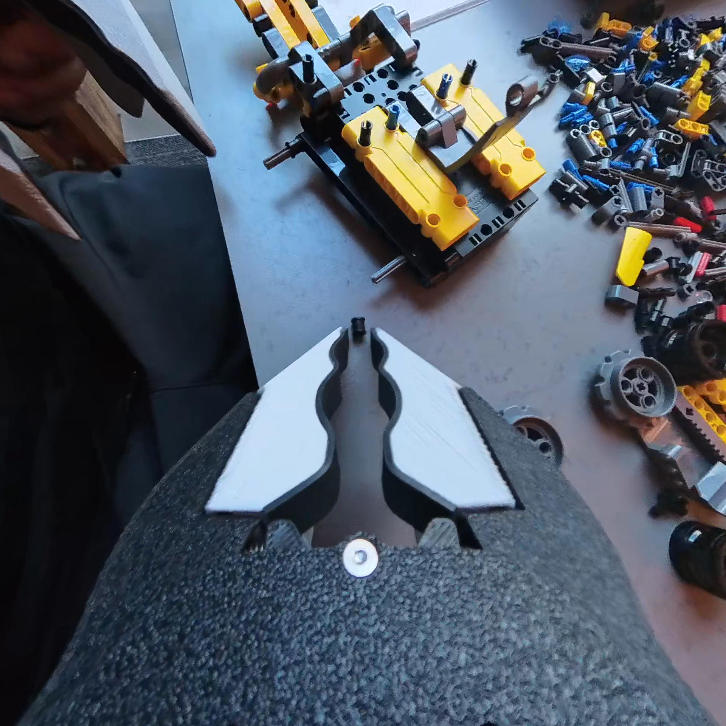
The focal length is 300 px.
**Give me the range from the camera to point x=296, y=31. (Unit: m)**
0.178 meters

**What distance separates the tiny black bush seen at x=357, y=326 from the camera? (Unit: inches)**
6.0 inches

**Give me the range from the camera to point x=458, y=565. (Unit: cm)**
5.1 centimeters

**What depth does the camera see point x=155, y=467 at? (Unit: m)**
0.214 meters

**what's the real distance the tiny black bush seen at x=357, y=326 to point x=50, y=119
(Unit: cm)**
22.6 centimeters

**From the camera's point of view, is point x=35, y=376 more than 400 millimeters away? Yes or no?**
No

